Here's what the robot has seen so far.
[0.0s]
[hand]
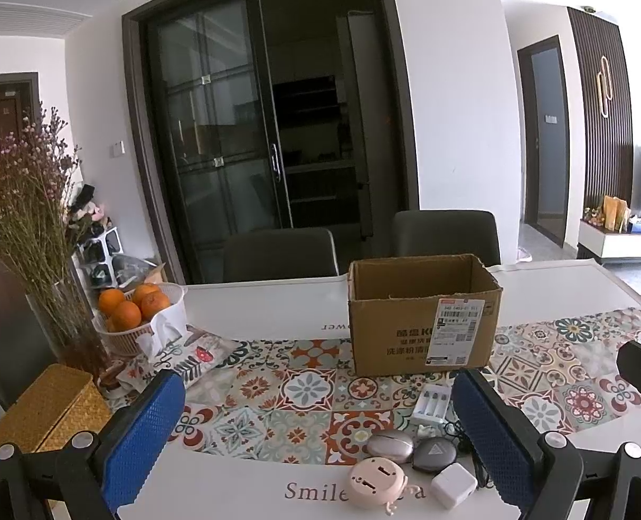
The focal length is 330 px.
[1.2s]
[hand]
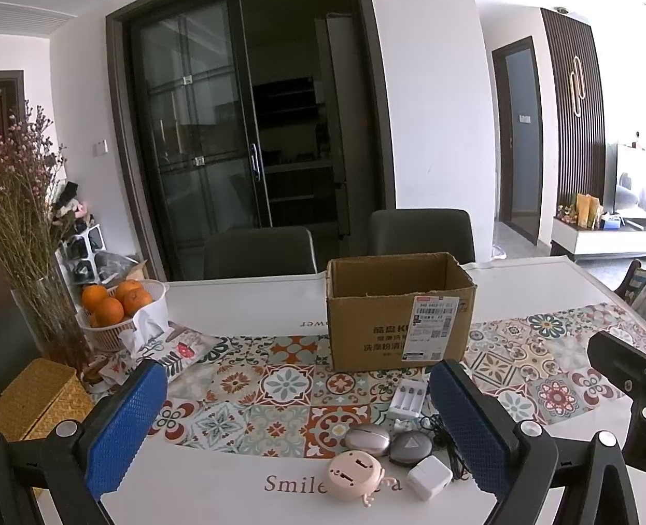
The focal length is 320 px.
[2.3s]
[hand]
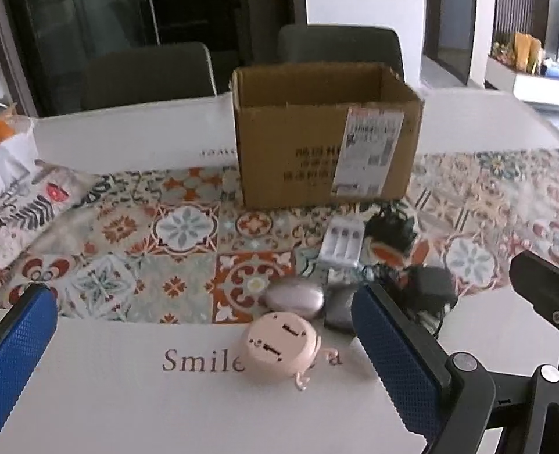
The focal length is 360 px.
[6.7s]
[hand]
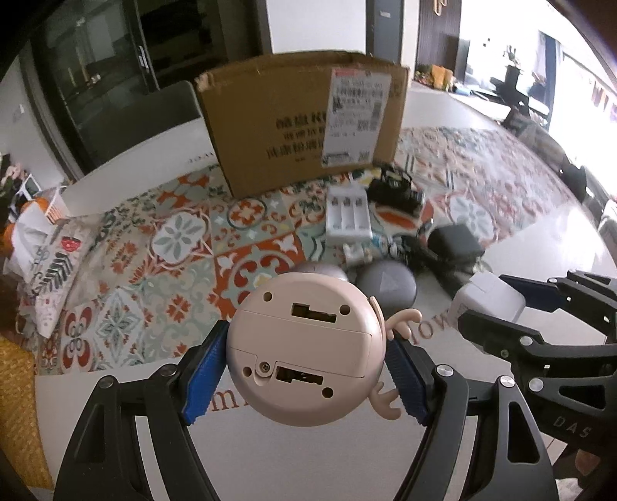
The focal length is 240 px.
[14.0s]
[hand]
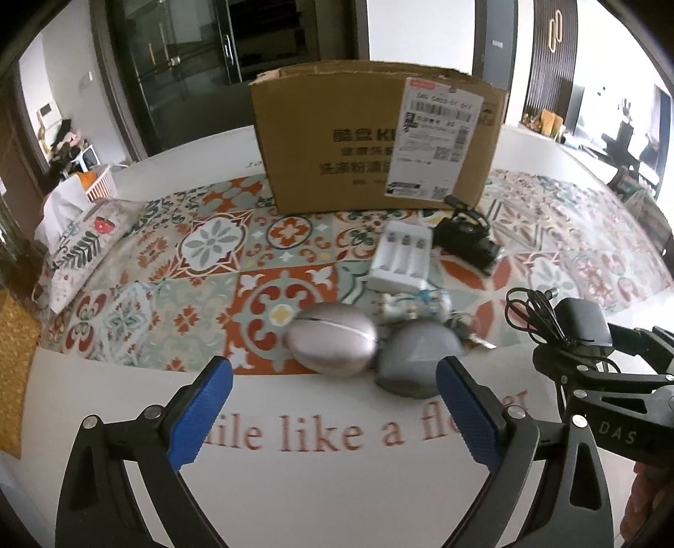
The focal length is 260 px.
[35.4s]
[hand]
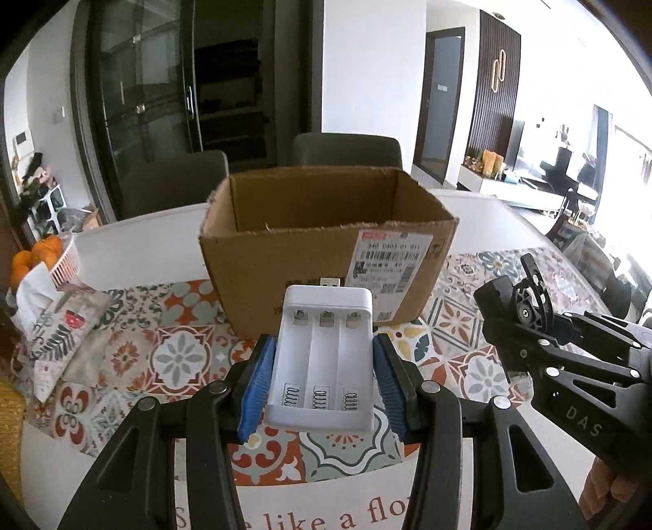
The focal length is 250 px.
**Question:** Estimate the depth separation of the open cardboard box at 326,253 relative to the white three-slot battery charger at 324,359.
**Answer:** roughly 9.6 centimeters

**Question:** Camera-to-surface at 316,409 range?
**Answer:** roughly 9.4 centimeters

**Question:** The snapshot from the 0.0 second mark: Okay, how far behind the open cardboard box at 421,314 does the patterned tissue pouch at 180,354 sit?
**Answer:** roughly 8.6 centimeters

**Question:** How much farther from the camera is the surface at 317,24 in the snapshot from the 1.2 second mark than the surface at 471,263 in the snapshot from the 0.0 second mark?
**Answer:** 94.4 centimeters

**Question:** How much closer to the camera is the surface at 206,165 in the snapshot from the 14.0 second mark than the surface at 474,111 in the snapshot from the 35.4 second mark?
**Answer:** 142.7 centimeters

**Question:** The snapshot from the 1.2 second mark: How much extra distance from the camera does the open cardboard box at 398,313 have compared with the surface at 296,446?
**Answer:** roughly 7.4 centimeters

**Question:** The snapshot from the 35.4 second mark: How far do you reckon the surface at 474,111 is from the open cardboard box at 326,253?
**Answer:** roughly 284.7 centimeters

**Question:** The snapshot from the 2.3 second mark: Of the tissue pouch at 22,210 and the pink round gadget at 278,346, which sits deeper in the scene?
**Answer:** the tissue pouch

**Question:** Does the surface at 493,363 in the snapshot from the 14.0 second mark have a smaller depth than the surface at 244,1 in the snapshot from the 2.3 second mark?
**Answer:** yes

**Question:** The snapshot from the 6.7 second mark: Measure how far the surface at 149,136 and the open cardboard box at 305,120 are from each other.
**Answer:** roughly 58.6 centimeters

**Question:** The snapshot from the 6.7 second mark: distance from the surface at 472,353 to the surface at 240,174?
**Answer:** roughly 30.8 centimeters

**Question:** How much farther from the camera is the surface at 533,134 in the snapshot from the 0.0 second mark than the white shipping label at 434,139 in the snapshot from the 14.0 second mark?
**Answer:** 285.4 centimeters

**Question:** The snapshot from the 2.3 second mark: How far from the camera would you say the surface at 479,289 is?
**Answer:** roughly 38.5 centimeters

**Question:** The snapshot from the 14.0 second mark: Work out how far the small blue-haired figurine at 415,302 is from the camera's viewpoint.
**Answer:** roughly 17.9 centimeters

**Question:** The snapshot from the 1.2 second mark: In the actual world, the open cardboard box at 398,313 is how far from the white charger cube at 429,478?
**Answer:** roughly 24.5 centimeters

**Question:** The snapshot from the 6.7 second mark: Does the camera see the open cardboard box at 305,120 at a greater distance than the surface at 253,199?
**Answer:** no

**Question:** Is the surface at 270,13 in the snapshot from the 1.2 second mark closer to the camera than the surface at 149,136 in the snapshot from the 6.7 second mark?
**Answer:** no

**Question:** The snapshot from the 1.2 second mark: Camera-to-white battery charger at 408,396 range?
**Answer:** roughly 45.5 centimeters

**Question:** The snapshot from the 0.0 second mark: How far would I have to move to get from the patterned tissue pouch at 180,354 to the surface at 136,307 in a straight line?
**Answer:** roughly 20.3 centimeters

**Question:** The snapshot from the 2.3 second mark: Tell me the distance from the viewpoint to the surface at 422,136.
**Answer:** roughly 64.3 centimeters

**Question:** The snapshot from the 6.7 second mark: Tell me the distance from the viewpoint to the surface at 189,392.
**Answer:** roughly 6.4 centimeters

